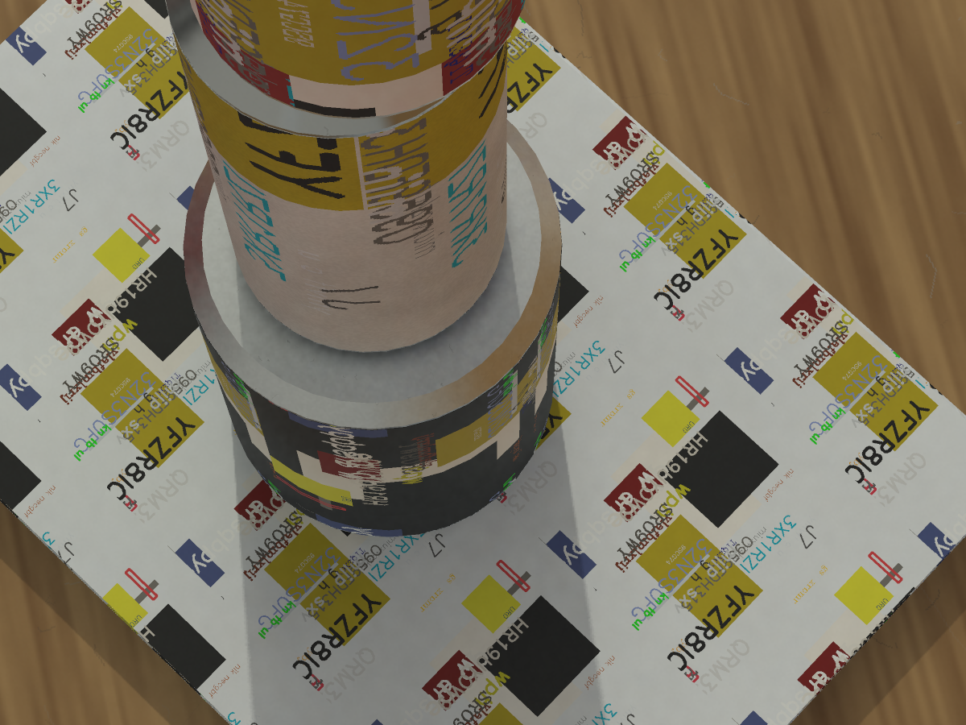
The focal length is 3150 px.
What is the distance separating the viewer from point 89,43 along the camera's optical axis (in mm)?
739

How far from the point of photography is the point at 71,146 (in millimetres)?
732

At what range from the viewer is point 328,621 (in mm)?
703

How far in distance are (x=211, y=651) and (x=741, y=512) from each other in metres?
0.12

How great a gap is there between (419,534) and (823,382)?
0.324 feet

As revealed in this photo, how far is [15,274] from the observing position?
0.72 meters

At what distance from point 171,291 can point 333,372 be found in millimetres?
128

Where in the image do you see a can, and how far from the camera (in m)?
(355, 201), 0.511 m

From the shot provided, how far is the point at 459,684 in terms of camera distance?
699 mm

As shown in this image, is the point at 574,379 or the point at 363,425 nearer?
the point at 363,425

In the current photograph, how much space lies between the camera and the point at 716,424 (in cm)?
71.4

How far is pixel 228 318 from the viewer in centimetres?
60.7

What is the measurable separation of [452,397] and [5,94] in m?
0.18

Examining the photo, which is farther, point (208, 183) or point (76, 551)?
point (76, 551)

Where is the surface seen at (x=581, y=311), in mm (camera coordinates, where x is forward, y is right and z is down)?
(721, 23, -12)

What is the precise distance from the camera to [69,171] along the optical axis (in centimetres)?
73.1

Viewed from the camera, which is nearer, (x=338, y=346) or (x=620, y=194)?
(x=338, y=346)

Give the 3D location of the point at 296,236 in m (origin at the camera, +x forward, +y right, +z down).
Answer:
(0.534, -0.032, -0.021)
